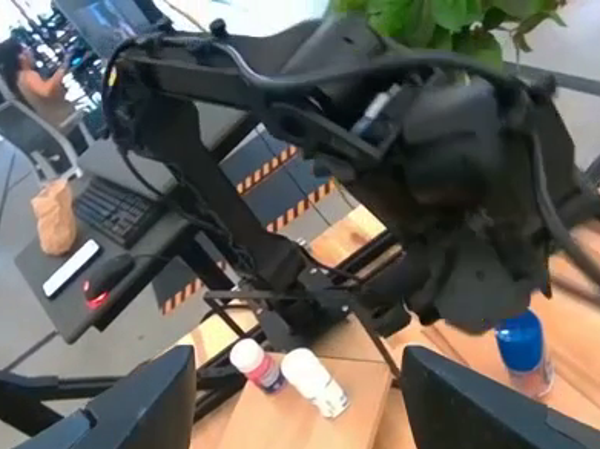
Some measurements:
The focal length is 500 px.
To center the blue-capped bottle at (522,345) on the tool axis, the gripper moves 9.3in right and 6.5in down.
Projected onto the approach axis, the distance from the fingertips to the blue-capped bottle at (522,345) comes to 12.5in.
